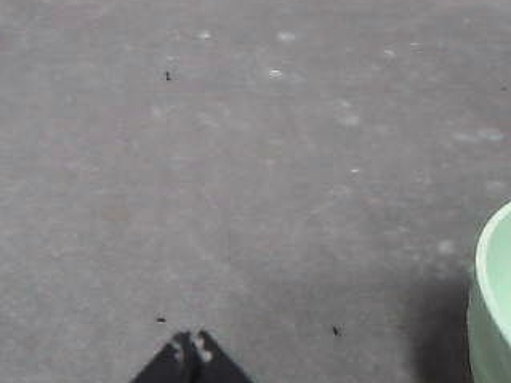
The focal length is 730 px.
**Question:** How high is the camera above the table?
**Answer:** The camera is at 21.1 centimeters.

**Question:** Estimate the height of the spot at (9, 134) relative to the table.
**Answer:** It's 0.0 centimeters up.

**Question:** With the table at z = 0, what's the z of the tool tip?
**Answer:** The tips are 11.5 centimeters up.

